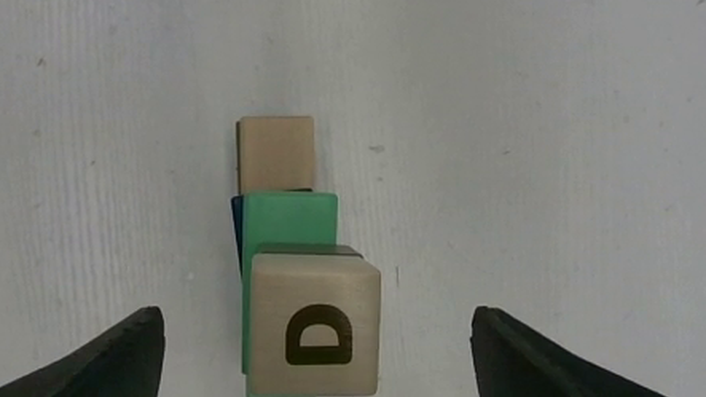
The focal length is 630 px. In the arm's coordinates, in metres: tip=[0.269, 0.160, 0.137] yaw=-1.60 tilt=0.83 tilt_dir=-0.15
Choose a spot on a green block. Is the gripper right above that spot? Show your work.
Green block: pixel (278, 217)
Where the gripper would land: (322, 306)
Offset right in the picture ≈ -0.008 m
Offset up in the picture ≈ 0.019 m
Picture right, in the arm's axes = (cos(yaw), sin(yaw)) = (cos(-1.60), sin(-1.60)) = (-0.029, -1.000)
Picture up, in the arm's axes = (-sin(yaw), cos(yaw)) = (1.000, -0.029)
Move = offset right · picture right + offset up · picture up = -0.008 · (-0.029, -1.000) + 0.019 · (1.000, -0.029) = (0.019, 0.007) m
New position = tip + move = (0.269, 0.160) + (0.019, 0.007) = (0.288, 0.167) m
Distance to move = √(0.019² + 0.007²) = 0.02025 m
Lined up (within 0.02 m)? 0.02025 ≥ 0.02, so no
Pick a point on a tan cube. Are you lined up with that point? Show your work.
Tan cube: pixel (274, 145)
Where the gripper would land: (322, 306)
Offset right in the picture ≈ -0.006 m
Offset up in the picture ≈ 0.046 m
Picture right, in the arm's axes = (cos(yaw), sin(yaw)) = (cos(-1.60), sin(-1.60)) = (-0.029, -1.000)
Picture up, in the arm's axes = (-sin(yaw), cos(yaw)) = (1.000, -0.029)
Move = offset right · picture right + offset up · picture up = -0.006 · (-0.029, -1.000) + 0.046 · (1.000, -0.029) = (0.046, 0.005) m
New position = tip + move = (0.269, 0.160) + (0.046, 0.005) = (0.315, 0.165) m
Distance to move = √(0.046² + 0.005²) = 0.046 m
Lined up (within 0.02 m)? 0.046 ≥ 0.02, so no
